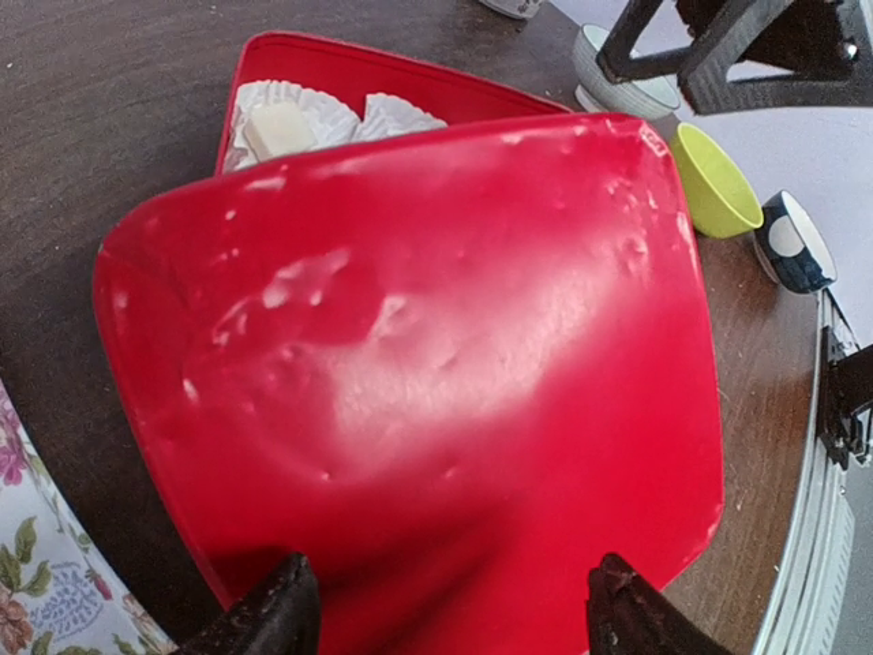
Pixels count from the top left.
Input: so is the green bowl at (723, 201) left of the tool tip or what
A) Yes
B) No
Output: B)
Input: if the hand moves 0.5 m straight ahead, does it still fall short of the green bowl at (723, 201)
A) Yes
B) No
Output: B)
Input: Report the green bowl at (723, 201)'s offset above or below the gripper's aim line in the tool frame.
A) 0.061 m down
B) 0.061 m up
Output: B)
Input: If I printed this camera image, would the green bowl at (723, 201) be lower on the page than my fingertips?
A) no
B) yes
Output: A)
